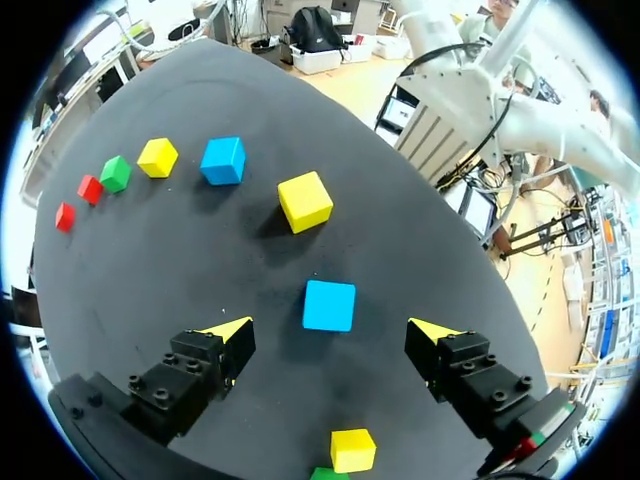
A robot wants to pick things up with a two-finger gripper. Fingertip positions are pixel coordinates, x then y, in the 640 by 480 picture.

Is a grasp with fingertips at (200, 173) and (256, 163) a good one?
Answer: Yes

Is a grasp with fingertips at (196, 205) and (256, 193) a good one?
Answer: No

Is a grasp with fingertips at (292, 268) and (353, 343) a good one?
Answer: Yes

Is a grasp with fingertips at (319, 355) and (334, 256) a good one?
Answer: Yes

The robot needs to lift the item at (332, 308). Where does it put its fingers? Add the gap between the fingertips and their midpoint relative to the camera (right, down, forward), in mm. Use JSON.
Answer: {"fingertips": [[289, 302], [360, 307]], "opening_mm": 52, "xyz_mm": [-3, 44, 147]}

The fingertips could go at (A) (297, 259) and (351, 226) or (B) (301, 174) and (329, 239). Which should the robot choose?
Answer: B

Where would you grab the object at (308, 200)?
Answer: [[273, 221], [333, 196]]

